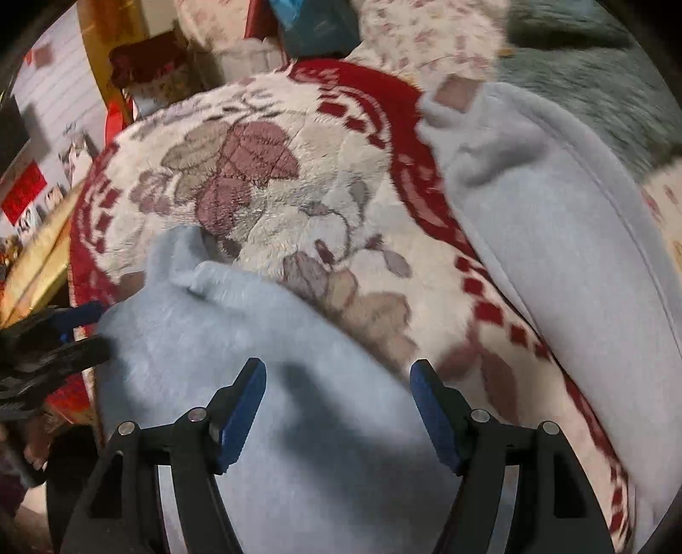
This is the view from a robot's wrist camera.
In camera coordinates, the point at x=493, y=336 has a depth of 0.178 metres.
Of the point at x=165, y=363 and the point at x=489, y=424, the one in front from the camera's view is the point at x=489, y=424.
Between the point at x=259, y=472 and the point at x=143, y=150, the lens is nearest to the point at x=259, y=472.
